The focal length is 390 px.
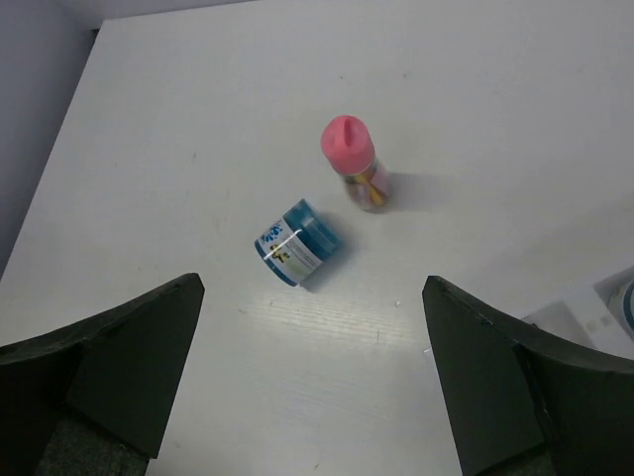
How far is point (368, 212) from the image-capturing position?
1.418ft

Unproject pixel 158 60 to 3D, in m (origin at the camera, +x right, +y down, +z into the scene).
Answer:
(-0.271, -0.283, 0.626)

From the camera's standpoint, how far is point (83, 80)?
67.6cm

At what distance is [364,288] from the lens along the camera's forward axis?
1.338 ft

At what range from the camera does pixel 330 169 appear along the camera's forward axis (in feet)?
1.52

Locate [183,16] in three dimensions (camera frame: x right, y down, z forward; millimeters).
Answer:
(-237, -364, 641)

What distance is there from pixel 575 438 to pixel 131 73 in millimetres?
746

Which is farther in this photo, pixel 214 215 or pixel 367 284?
pixel 214 215

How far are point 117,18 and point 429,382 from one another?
789mm

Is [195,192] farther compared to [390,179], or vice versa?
[195,192]

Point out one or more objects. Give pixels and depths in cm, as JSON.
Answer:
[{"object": "tray", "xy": [583, 309], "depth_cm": 27.2}, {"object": "tube", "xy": [357, 171], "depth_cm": 34.2}]

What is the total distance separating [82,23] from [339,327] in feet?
2.47

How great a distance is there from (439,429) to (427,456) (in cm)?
2.5

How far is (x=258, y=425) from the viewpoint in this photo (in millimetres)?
400

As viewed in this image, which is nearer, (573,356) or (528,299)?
(573,356)

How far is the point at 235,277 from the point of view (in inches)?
18.12

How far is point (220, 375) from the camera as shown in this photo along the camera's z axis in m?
0.43

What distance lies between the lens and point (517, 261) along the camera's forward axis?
0.37m
